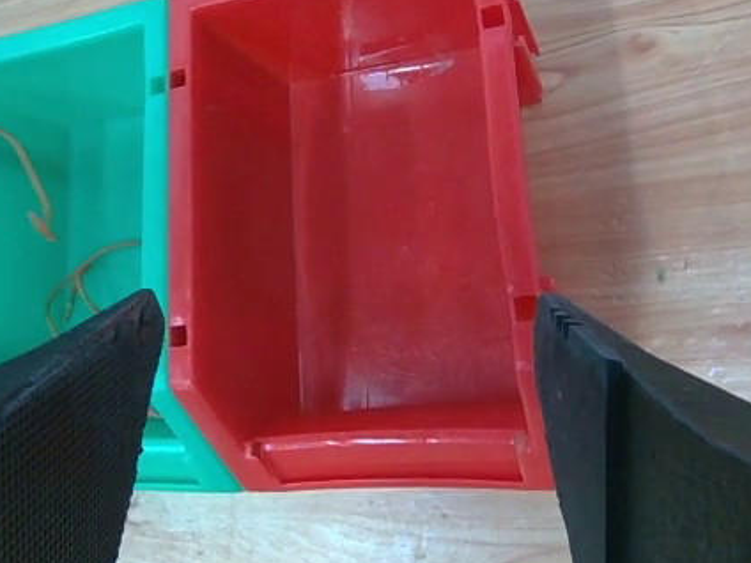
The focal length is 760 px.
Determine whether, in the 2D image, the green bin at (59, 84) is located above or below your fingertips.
The green bin at (59, 84) appears above the fingertips in the 2D image.

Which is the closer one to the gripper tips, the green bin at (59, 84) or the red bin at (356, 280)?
The red bin is the closer one.

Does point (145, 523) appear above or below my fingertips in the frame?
In the frame, point (145, 523) is below the fingertips.

